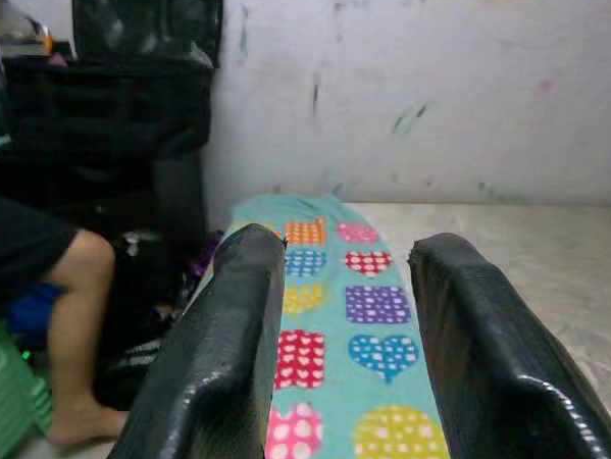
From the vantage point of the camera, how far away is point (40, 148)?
103.8cm

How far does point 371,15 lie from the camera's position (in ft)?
4.02

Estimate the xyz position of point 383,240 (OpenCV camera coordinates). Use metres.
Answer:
(0.216, 0.030, 1.148)

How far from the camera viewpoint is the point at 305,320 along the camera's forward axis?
82.9 cm

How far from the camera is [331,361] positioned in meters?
0.73

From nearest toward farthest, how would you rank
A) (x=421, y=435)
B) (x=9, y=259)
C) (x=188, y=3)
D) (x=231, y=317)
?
1. (x=231, y=317)
2. (x=421, y=435)
3. (x=9, y=259)
4. (x=188, y=3)

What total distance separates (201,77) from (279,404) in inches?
33.59

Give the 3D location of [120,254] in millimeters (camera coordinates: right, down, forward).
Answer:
(-523, 71, 1177)

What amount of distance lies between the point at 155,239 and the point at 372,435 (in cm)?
81.9

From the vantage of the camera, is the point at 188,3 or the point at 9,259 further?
the point at 188,3

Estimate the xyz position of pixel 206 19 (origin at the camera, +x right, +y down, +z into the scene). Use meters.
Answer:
(-0.296, -0.629, 1.235)

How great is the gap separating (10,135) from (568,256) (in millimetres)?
1457

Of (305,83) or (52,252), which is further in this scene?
(305,83)

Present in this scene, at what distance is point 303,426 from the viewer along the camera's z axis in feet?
2.00

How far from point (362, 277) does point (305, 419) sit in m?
0.41

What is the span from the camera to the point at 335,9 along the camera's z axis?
1.23 meters

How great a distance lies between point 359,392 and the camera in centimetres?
66.5

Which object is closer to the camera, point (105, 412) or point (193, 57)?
point (105, 412)

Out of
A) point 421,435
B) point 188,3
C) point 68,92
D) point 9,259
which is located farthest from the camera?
point 188,3

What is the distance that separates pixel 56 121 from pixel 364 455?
1.00 m

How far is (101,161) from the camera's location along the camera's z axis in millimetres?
1047

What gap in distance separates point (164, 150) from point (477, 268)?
1.05 m

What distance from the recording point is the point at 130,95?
0.98 m
